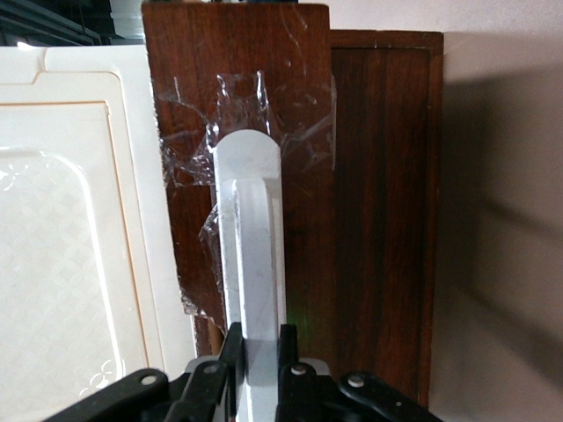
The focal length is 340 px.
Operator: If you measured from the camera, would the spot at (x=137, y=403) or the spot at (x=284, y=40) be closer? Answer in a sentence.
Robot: The spot at (x=137, y=403) is nearer the lens.
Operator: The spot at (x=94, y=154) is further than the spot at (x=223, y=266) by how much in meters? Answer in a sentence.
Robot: Depth difference is 0.079 m.
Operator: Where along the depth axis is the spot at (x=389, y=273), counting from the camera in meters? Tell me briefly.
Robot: Roughly 0.289 m.
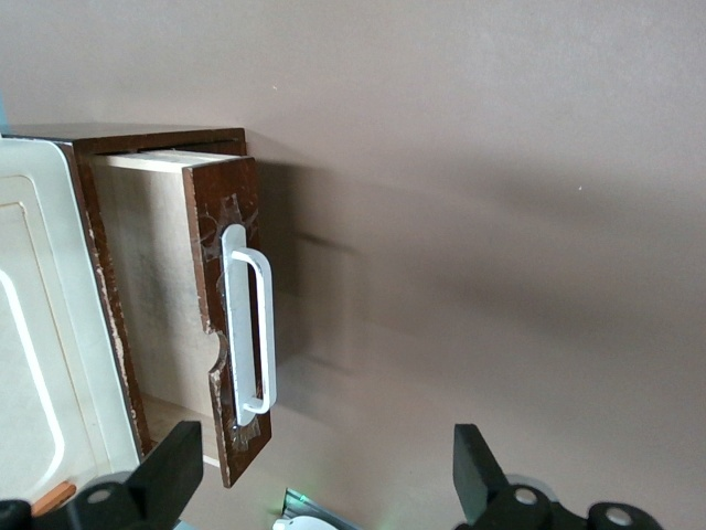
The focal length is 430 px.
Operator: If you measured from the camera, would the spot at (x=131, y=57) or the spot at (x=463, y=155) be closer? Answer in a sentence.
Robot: The spot at (x=463, y=155) is nearer the lens.
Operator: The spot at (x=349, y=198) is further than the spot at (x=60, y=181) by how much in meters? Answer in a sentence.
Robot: Depth difference is 0.140 m.
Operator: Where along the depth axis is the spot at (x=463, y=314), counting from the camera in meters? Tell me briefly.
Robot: Roughly 0.469 m.
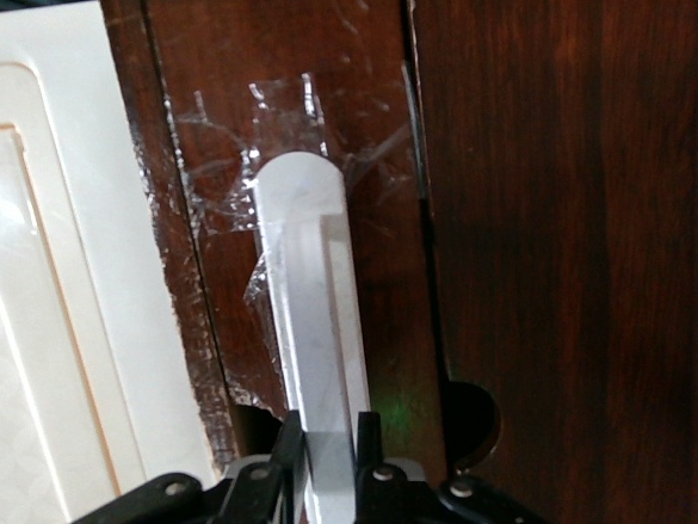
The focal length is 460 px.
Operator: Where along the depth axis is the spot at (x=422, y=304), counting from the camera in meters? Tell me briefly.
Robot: Roughly 0.169 m.
